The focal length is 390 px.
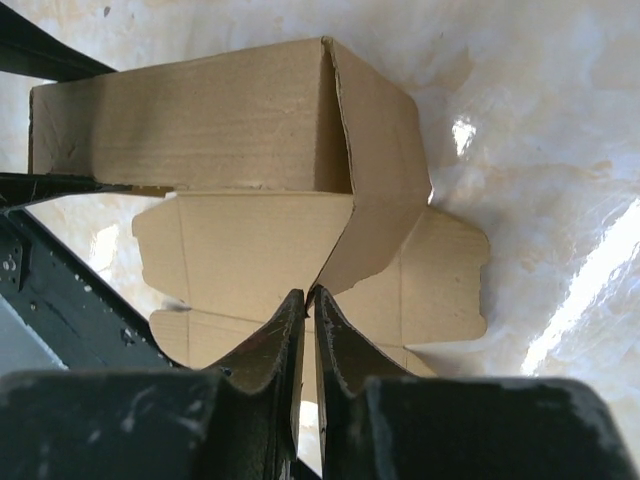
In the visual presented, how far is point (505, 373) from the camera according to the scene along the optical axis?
0.207 metres

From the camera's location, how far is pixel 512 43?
6.86 inches

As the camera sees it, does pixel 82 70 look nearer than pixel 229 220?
Yes

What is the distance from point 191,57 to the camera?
26.2cm

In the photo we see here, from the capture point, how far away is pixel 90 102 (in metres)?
0.181

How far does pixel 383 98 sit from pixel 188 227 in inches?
7.33

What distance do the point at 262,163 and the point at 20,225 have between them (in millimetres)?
414

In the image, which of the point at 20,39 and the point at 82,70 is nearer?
the point at 20,39

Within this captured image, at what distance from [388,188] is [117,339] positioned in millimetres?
329

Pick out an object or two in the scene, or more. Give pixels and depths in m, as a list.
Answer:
- paper box [370, 180]: 0.145 m

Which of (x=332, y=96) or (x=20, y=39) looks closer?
(x=332, y=96)

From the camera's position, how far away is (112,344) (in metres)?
0.379

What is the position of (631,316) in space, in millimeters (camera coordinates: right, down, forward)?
(141, 33, 175)

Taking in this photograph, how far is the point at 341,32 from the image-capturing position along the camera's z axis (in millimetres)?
210

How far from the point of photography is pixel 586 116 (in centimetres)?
16.7

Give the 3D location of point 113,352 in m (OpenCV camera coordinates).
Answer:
(-0.202, 0.107, 0.381)

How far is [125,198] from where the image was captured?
327 mm

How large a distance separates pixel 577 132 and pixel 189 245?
0.824ft
